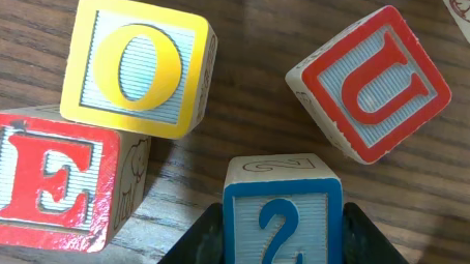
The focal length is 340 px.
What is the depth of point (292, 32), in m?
0.110
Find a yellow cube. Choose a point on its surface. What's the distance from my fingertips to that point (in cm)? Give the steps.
Where the fingertips would meet: at (274, 224), depth ≈ 9.5 cm
Yellow cube: at (143, 46), depth ≈ 7.6 cm
Ahead = object depth - fingertip depth = 7.6 - 9.5 = -1.9 cm
Right of the fingertips ≈ -2.9 cm
Down from the fingertips ≈ -4.7 cm
Distance = √(ahead² + right² + down²) = √((-1.9)² + (-2.9)² + (-4.7)²) = 5.8 cm
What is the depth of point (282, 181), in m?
0.081
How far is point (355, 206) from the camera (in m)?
0.087
